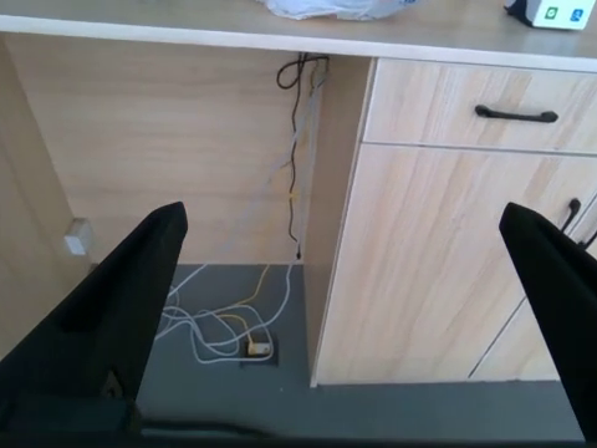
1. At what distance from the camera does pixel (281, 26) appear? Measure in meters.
About 0.527 m from the camera.
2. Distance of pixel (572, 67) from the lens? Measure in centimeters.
Estimated at 53.5 cm.
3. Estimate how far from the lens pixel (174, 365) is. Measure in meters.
1.178 m or so.
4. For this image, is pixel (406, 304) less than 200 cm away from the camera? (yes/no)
yes
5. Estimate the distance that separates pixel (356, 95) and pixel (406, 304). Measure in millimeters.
I get 482 mm.
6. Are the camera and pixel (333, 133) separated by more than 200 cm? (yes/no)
no
